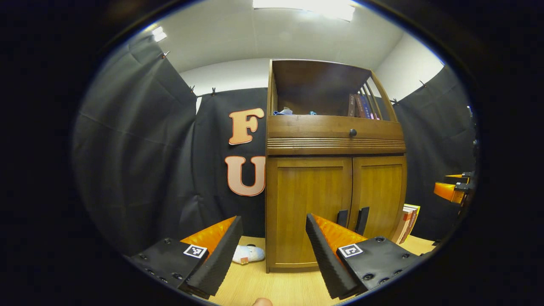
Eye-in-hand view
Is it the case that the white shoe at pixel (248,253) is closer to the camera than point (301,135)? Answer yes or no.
no
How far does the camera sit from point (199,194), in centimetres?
88.9
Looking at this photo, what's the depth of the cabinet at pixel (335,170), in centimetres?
40.0
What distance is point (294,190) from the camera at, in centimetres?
40.6
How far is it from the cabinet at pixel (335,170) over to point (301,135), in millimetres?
170
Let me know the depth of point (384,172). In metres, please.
0.374
